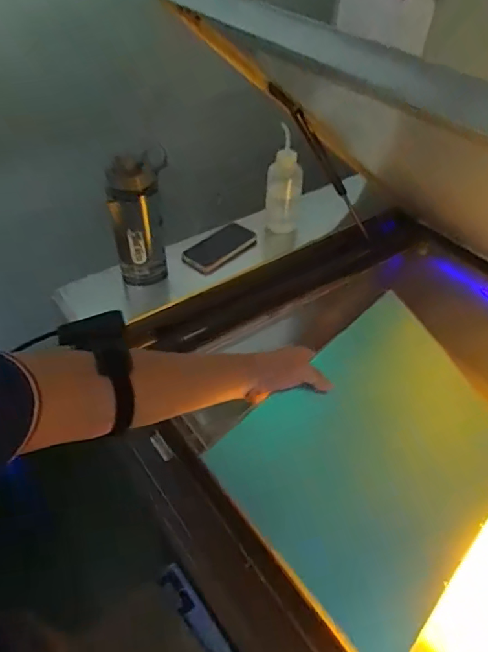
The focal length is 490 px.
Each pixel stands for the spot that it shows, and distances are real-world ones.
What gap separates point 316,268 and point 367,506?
557 millimetres

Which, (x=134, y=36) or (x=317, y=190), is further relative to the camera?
(x=317, y=190)

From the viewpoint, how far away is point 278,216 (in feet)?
3.616

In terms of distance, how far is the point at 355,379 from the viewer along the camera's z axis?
648 millimetres

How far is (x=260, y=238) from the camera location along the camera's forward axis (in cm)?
104.7

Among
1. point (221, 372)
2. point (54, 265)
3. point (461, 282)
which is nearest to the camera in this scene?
point (221, 372)

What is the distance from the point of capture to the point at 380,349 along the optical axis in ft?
2.122

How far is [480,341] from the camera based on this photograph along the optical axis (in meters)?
1.099

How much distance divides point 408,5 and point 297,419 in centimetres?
71.5

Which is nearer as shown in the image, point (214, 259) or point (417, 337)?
point (417, 337)

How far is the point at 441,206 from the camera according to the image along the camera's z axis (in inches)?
41.53

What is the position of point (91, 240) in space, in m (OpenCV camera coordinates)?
(-0.287, -0.162, 0.928)

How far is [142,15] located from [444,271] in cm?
79.3

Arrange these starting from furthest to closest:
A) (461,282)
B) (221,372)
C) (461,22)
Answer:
(461,282), (461,22), (221,372)

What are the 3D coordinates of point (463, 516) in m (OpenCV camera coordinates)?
(0.283, 0.245, 0.633)

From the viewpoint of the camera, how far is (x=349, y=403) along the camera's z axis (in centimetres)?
65.2

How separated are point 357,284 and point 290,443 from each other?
0.532 metres

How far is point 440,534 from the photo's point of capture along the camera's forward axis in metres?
0.632

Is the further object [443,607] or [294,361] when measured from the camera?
[443,607]

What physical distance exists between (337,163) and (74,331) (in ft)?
2.511

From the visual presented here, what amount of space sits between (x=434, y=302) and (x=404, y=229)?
0.182 metres

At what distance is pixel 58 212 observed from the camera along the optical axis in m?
0.904

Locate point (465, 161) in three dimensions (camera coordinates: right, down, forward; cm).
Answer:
(43.7, -32.5, 97.3)
